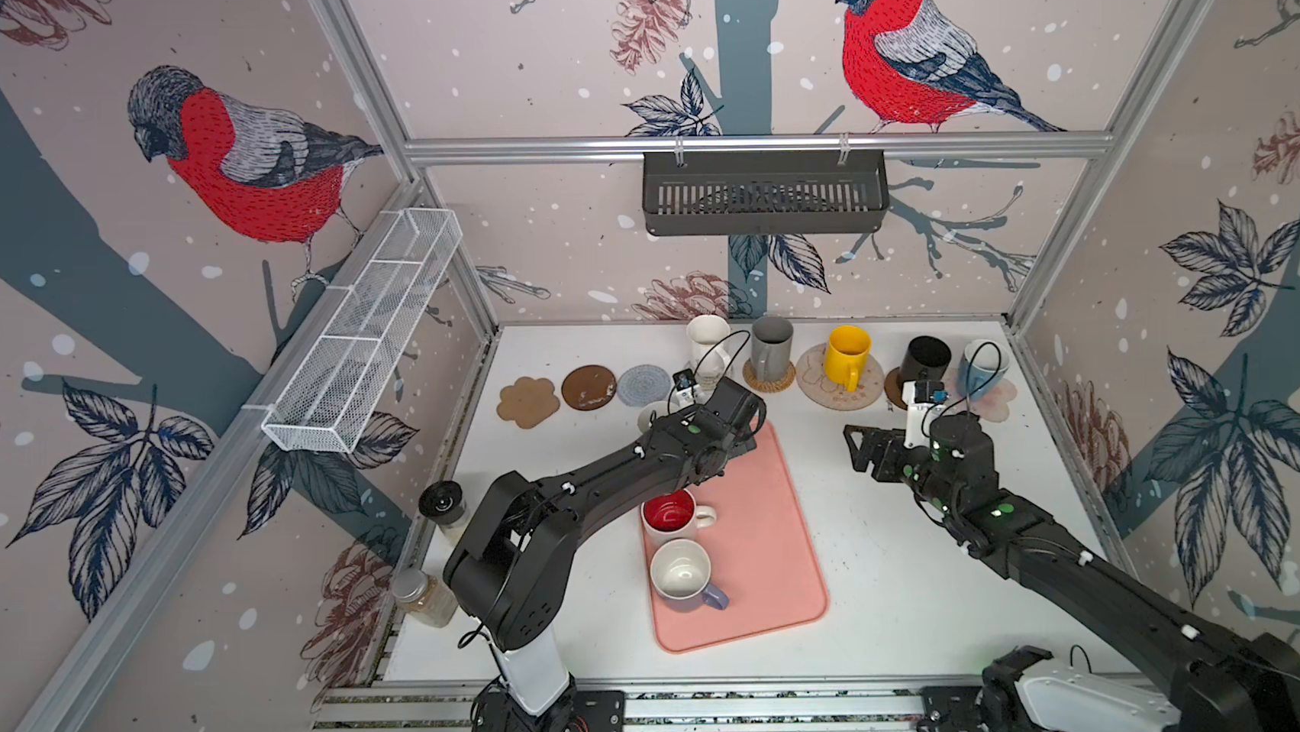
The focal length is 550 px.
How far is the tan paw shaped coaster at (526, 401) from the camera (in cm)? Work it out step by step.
True size: about 11.6 cm
Opposite edges: (499, 415), (554, 387)
Size in pixels = sqrt((554 - 499)^2 + (415 - 387)^2) = 62 px
Depth = focal length * true size / size in pixels = 550 * 11.6 / 62 = 102.9 cm
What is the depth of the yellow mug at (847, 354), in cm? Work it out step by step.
True size: about 12.2 cm
Opposite edges: (841, 384), (853, 325)
Size in pixels = sqrt((853 - 841)^2 + (384 - 325)^2) = 60 px
Depth = focal length * true size / size in pixels = 550 * 12.2 / 60 = 111.8 cm
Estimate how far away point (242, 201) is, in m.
0.661
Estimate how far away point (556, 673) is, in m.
0.626
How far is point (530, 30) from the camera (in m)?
0.822
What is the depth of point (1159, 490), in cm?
85.8
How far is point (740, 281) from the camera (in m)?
1.204
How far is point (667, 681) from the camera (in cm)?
79.4
